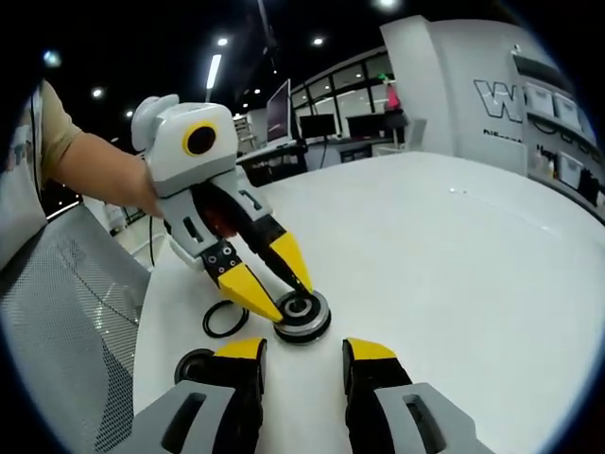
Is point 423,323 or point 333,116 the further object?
point 333,116

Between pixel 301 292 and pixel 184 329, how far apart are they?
0.393ft

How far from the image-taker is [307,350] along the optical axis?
124mm

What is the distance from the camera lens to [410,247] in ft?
0.667

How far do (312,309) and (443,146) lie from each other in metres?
2.056

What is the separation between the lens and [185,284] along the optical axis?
0.705 feet

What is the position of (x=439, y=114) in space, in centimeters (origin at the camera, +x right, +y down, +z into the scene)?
(127.8, -119.3, 130.3)

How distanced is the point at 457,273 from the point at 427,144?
6.580 ft

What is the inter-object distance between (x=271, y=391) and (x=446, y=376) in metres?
0.112

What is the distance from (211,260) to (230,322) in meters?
0.068

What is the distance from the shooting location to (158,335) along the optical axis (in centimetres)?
14.4

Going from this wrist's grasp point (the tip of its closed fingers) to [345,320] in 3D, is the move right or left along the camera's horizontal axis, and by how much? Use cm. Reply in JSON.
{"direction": "right", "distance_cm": 2.7}

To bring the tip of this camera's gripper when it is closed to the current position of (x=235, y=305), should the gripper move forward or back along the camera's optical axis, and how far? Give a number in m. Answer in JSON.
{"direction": "forward", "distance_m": 0.048}

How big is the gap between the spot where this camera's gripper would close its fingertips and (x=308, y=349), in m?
0.015

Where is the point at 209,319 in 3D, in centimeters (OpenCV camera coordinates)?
(-8.9, 7.4, 16.1)

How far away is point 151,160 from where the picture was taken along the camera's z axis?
0.098 meters

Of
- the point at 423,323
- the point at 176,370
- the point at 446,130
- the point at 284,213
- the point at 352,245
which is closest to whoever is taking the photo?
the point at 176,370

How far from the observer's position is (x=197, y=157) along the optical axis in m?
0.121

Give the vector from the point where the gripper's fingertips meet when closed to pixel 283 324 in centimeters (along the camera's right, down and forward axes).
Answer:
(-1.9, -0.4, 0.1)

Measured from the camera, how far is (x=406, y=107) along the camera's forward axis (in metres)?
1.573

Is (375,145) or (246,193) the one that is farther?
(375,145)

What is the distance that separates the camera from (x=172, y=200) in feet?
0.426

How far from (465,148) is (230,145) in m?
2.028

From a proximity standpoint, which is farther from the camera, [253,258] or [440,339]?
[253,258]

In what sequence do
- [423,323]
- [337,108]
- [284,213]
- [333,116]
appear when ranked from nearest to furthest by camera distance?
[423,323] → [284,213] → [333,116] → [337,108]

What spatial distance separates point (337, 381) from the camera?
0.327 ft

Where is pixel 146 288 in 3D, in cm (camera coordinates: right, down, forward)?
(-25.0, 7.7, 23.5)
